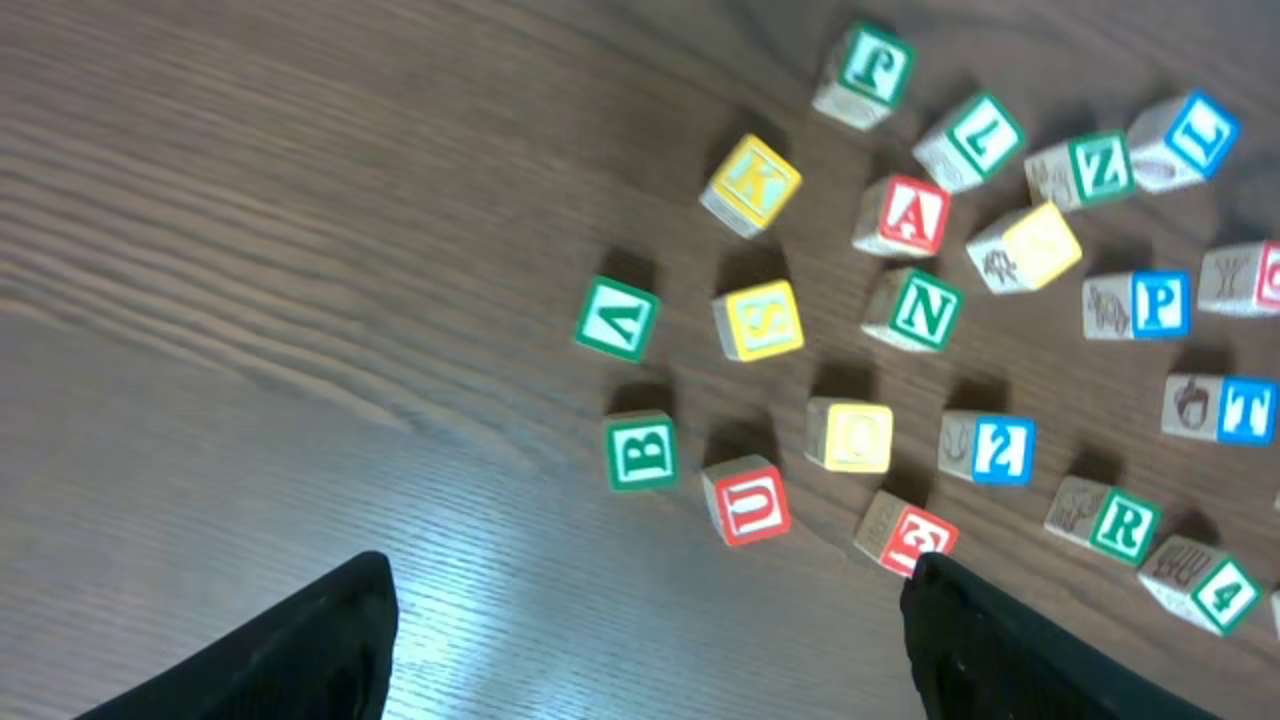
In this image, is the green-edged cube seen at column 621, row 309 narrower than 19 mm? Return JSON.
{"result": false}
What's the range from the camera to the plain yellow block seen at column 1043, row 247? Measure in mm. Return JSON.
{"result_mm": 297}
